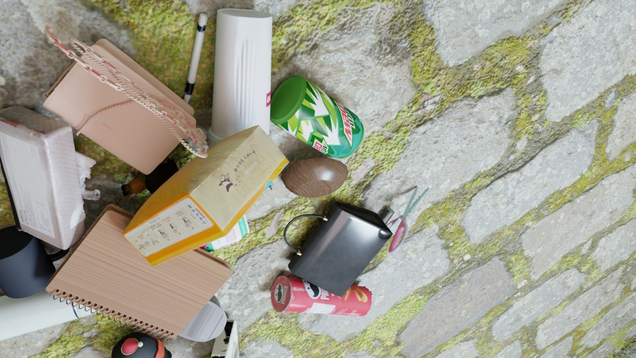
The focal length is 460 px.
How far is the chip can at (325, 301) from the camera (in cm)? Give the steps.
Edge pixels: (270, 292), (372, 299)
True span across the line of sight: about 21.9 cm
Span in pixels = sqrt((372 - 270)^2 + (299 - 292)^2) = 102 px
Distance = focal length * true span / span in pixels = 460 * 21.9 / 102 = 98.8 cm
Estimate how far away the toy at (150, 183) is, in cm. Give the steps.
Edge pixels: (116, 202), (177, 165)
True span across the line of sight: about 10.6 cm
Span in pixels = sqrt((177 - 116)^2 + (202 - 165)^2) = 71 px
Distance = focal length * true span / span in pixels = 460 * 10.6 / 71 = 68.7 cm
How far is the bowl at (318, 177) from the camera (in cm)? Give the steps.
Edge pixels: (282, 180), (348, 169)
True span across the line of sight: about 11.5 cm
Span in pixels = sqrt((348 - 282)^2 + (180 - 169)^2) = 67 px
Distance = focal length * true span / span in pixels = 460 * 11.5 / 67 = 79.0 cm
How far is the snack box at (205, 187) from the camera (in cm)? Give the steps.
Edge pixels: (142, 255), (271, 140)
True span across the line of sight: about 22.4 cm
Span in pixels = sqrt((271 - 142)^2 + (255 - 140)^2) = 173 px
Distance = focal length * true span / span in pixels = 460 * 22.4 / 173 = 59.6 cm
